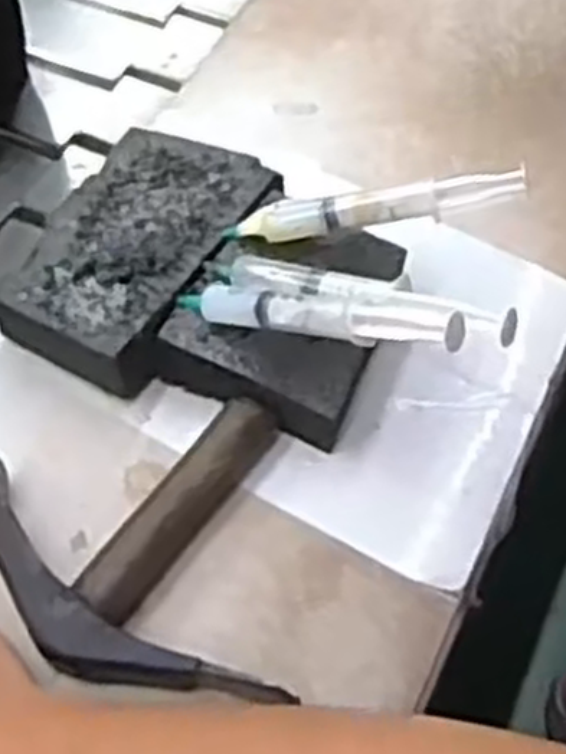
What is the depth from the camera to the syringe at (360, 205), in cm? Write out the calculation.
Edge pixels: (232, 230), (527, 188)
Actual size across the view: about 13.4 cm
Size in pixels = sqrt((527 - 232)^2 + (230 - 188)^2) = 298 px
Focal length: about 1150 px
Depth = focal length * actual size / size in pixels = 1150 * 13.4 / 298 = 51.7 cm
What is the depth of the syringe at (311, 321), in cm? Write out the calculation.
Edge pixels: (192, 305), (465, 330)
Actual size across the view: about 11.4 cm
Size in pixels = sqrt((465 - 192)^2 + (330 - 305)^2) = 274 px
Depth = focal length * actual size / size in pixels = 1150 * 11.4 / 274 = 47.8 cm
